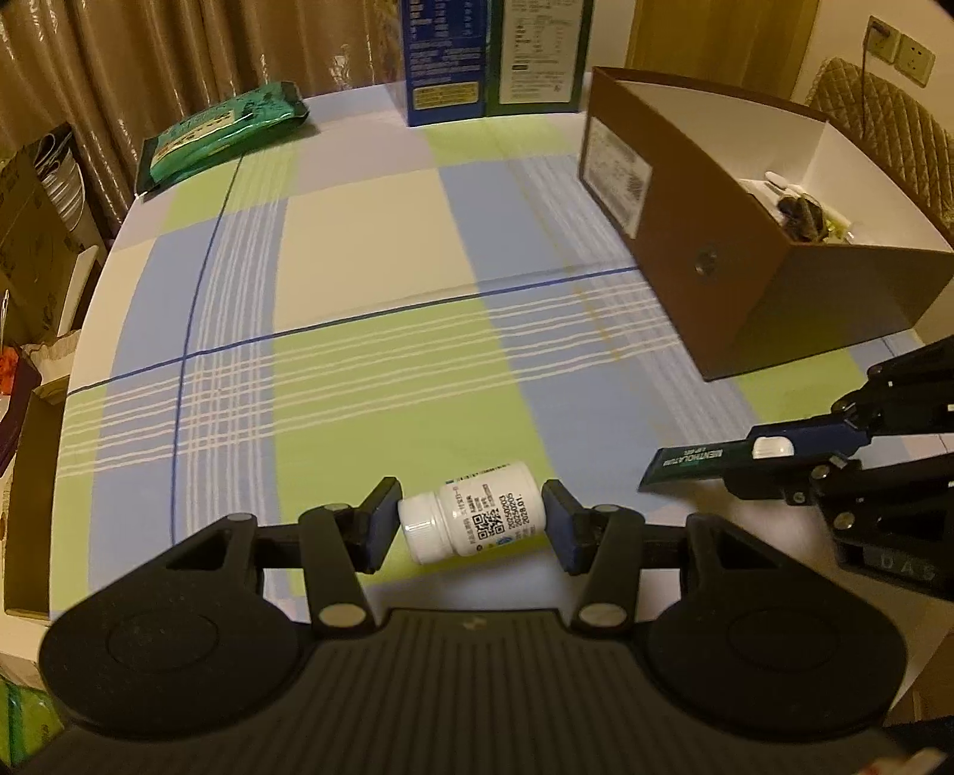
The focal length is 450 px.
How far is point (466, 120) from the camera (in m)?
0.452
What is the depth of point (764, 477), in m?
0.155
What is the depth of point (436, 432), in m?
0.242
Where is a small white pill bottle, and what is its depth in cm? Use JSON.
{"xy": [478, 512], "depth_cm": 13.4}
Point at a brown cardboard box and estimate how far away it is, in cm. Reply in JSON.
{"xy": [750, 297], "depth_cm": 20.2}
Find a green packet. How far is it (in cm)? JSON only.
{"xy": [253, 119], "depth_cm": 39.1}
